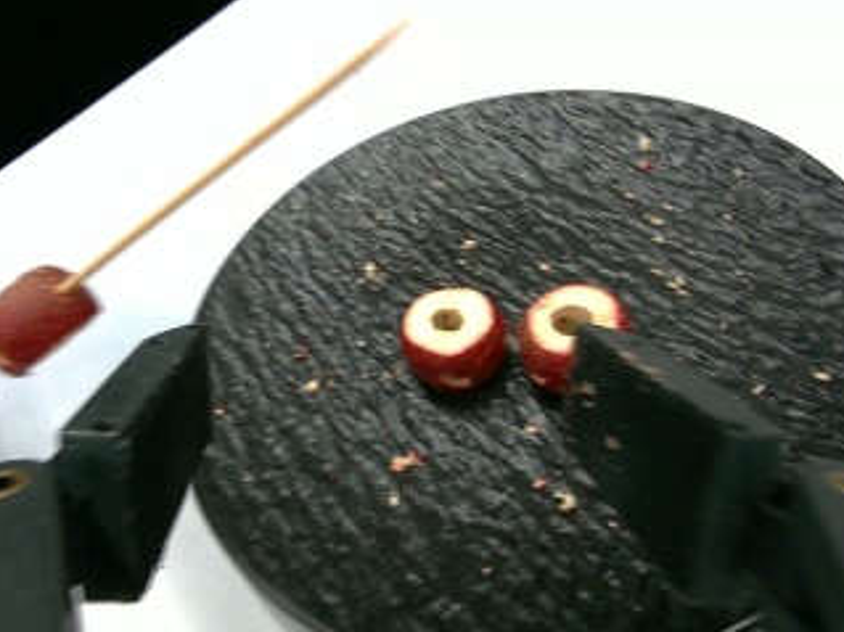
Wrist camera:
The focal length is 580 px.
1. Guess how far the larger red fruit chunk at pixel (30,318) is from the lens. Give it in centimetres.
13.1 cm
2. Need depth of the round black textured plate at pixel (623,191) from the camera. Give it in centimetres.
19.4 cm
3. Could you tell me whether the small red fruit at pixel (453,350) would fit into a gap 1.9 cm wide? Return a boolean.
False
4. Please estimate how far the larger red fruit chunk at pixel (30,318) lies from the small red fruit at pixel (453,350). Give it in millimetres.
108 mm
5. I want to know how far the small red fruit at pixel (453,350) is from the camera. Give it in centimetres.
16.3 cm
